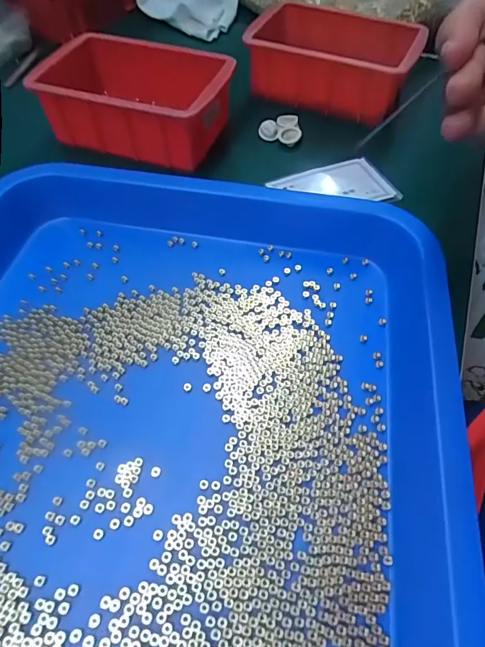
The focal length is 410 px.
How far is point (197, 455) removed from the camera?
8.00 inches

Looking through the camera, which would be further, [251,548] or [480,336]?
[480,336]

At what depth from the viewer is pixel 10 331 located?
0.245 m

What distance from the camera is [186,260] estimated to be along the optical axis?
280 mm

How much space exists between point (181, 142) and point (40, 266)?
5.50 inches

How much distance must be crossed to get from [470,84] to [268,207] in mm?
130

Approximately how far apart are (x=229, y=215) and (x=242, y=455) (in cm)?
16.1

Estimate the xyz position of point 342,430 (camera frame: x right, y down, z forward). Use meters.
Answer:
(0.052, 0.056, 0.211)

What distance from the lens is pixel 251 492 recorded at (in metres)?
0.193

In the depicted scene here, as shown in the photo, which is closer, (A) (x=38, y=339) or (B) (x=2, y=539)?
(B) (x=2, y=539)

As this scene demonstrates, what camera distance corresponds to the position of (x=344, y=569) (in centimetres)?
17.7

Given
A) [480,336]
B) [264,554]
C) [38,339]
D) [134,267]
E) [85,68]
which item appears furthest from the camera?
[480,336]

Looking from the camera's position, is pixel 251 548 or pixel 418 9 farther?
pixel 418 9

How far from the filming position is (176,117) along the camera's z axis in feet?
0.968

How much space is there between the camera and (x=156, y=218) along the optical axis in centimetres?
29.2

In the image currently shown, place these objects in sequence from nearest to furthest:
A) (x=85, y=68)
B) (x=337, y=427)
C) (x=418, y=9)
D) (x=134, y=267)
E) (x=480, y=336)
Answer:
(x=337, y=427), (x=134, y=267), (x=85, y=68), (x=418, y=9), (x=480, y=336)

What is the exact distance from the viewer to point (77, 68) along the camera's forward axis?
0.381 m

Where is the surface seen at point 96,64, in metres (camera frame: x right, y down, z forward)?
(-0.136, -0.241, 0.378)

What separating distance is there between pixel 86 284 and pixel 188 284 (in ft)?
0.222

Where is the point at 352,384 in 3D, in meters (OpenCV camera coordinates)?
(0.061, 0.034, 0.226)

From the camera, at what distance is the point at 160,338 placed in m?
0.241

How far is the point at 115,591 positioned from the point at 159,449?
60 mm
